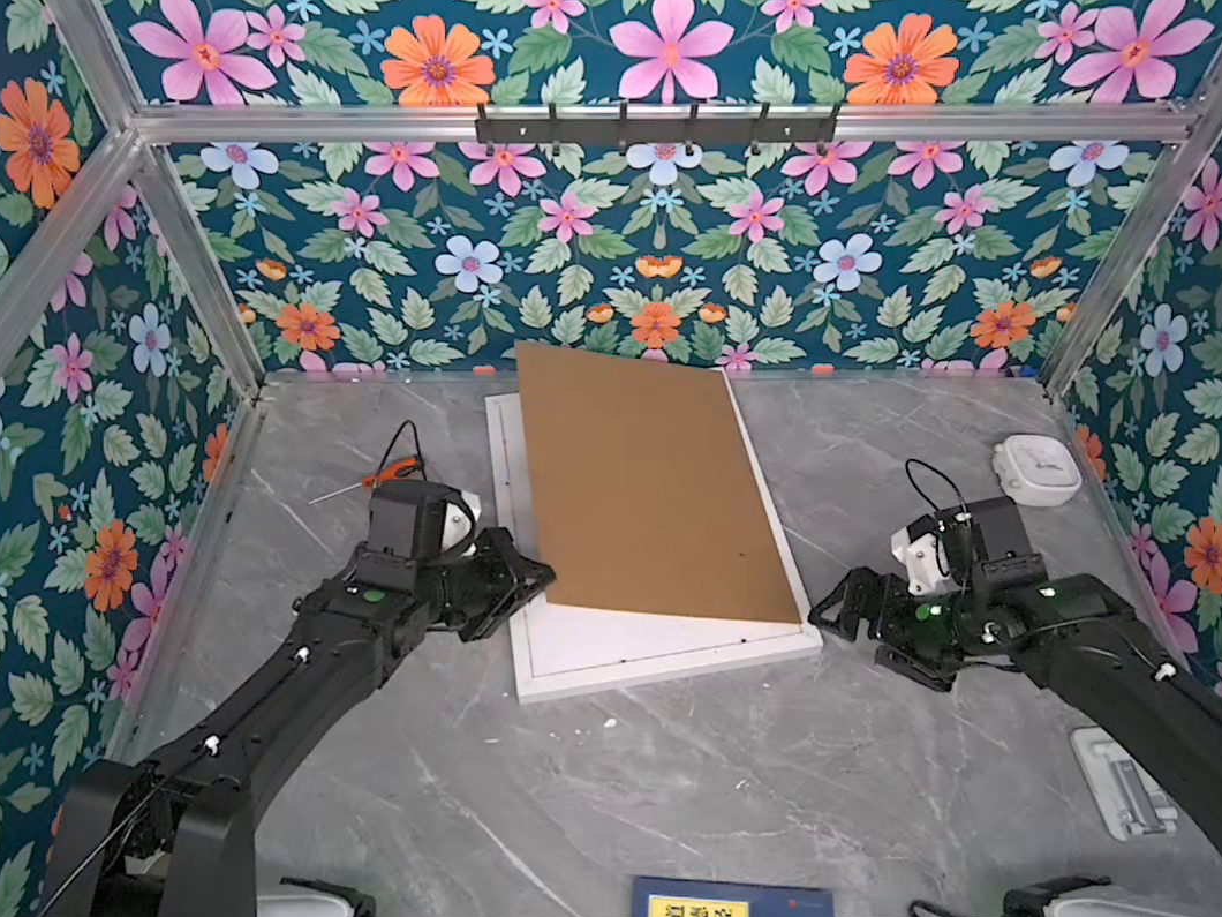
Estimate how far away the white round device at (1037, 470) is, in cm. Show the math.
Physical span ≈ 11.7 cm
Edge pixels: (993, 470), (1081, 470)
Span in the image = 1081 − 993 = 88 px
Focal length ≈ 840 px
Distance from the camera = focal length × physical span / span in the image = 840 × 11.7 / 88 = 111.7 cm
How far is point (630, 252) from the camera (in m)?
1.10
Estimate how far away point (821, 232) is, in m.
1.08
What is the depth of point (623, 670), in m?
0.92
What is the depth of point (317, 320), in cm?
118.1
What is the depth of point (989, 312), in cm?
118.1
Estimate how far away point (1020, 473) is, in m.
1.05
